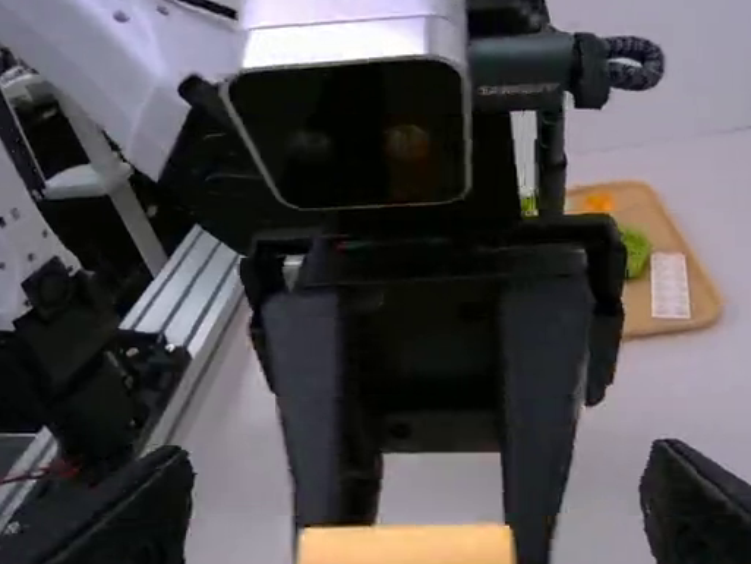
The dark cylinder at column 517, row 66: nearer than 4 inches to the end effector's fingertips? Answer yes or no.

yes

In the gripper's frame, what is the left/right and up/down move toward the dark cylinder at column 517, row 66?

0.7 inches right, then 2.3 inches up

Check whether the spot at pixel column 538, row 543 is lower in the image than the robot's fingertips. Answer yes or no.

yes

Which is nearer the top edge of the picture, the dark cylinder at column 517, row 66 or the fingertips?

the dark cylinder at column 517, row 66

